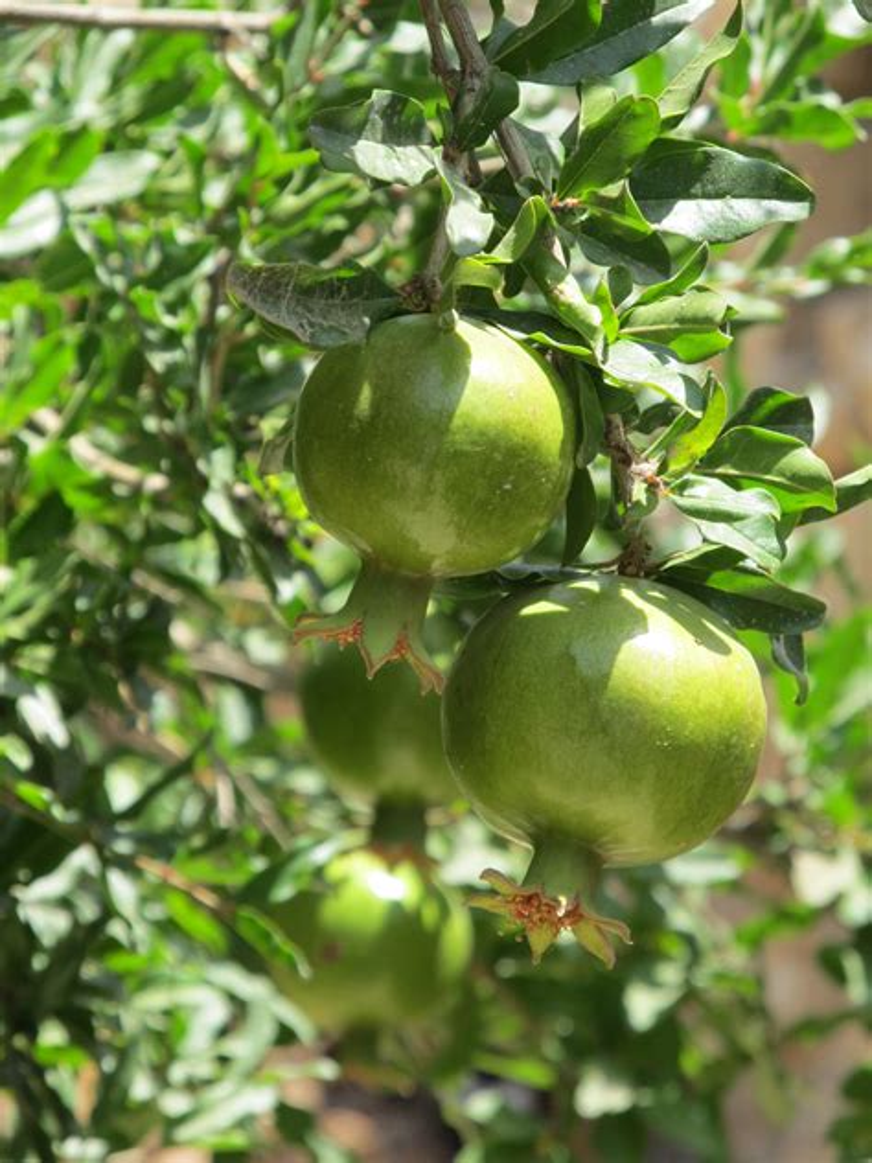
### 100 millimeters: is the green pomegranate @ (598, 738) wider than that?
no

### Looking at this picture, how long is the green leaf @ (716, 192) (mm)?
44 millimeters

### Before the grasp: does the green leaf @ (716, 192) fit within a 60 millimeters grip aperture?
yes

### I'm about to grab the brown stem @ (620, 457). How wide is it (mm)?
6 millimeters

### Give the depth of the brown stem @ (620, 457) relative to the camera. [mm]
638 millimeters

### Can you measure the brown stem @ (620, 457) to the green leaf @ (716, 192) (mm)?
70 millimeters

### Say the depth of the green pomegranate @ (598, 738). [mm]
606 millimeters

